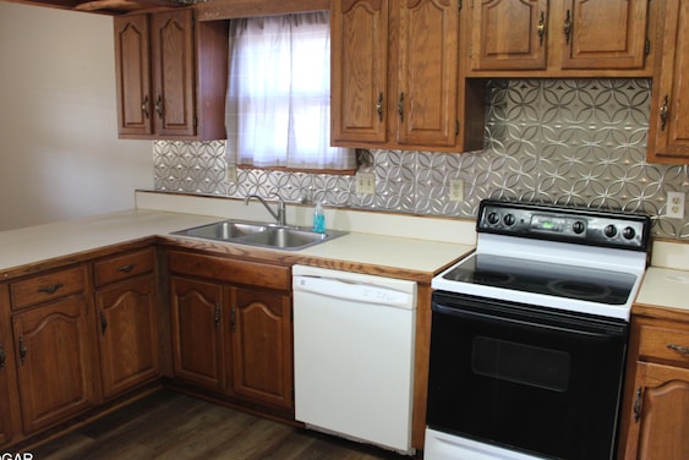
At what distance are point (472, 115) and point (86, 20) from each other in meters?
2.92

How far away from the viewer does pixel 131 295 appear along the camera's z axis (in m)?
3.20

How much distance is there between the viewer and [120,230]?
11.2ft

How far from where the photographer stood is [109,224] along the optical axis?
3.59 m

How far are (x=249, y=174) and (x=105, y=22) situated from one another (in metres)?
1.54

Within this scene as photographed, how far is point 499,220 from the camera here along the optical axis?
294cm

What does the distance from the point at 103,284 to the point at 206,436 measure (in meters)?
0.85

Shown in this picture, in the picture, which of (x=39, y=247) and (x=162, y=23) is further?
(x=162, y=23)

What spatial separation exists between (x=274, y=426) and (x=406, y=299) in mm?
1017

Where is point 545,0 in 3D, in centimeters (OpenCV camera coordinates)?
(77, -89, 253)

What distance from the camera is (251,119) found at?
3611 millimetres

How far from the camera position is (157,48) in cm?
356

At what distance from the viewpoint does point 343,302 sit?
274cm

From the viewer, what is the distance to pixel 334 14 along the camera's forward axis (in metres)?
3.00

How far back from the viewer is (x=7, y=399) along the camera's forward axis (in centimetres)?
269

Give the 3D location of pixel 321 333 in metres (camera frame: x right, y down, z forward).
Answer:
(-0.10, 0.45, 2.83)

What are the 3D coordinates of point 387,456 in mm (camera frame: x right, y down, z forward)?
(185, 981, 2844)

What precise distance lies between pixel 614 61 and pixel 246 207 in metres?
2.08

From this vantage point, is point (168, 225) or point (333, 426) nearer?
point (333, 426)

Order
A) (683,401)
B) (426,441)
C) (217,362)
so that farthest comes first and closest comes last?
(217,362)
(426,441)
(683,401)

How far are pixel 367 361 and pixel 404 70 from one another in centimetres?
126

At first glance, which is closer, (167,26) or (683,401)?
(683,401)

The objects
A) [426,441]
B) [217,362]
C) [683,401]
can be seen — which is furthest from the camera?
[217,362]
